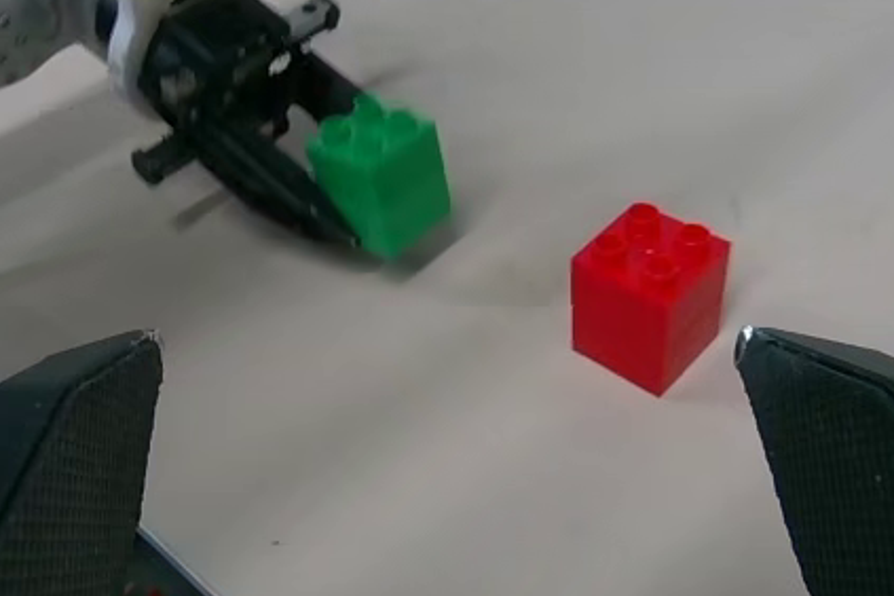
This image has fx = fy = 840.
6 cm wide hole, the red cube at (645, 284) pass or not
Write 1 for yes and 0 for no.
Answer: 1
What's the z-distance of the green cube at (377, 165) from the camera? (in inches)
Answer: Maybe 9.8 in.
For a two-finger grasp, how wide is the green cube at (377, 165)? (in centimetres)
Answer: 3.8 cm, roughly.
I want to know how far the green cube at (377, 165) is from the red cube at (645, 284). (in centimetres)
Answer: Around 8.4 cm, point to point.
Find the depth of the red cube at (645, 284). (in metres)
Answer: It's about 0.213 m away.
